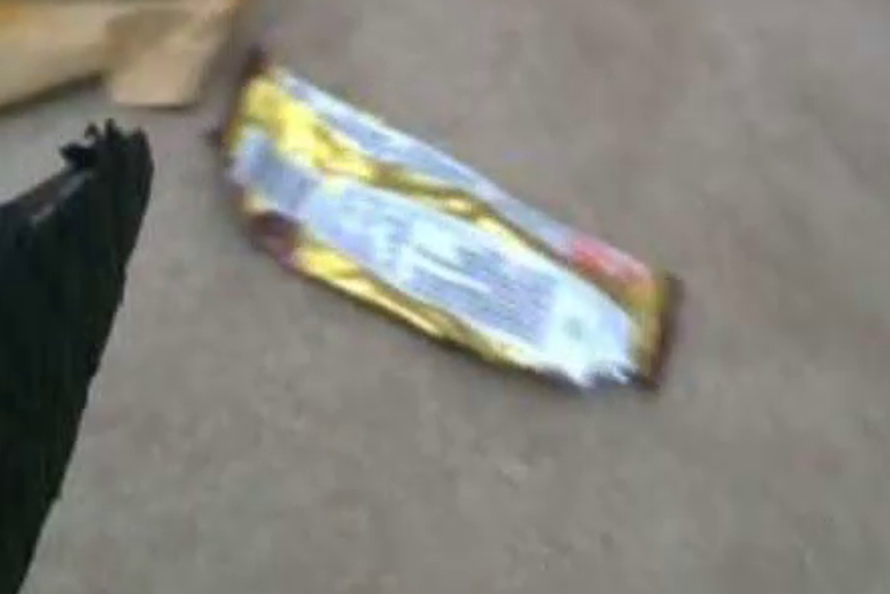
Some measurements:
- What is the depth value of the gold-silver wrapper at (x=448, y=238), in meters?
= 0.409
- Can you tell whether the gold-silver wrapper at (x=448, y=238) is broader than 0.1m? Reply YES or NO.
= NO.
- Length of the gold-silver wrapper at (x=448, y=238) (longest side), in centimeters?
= 20.0
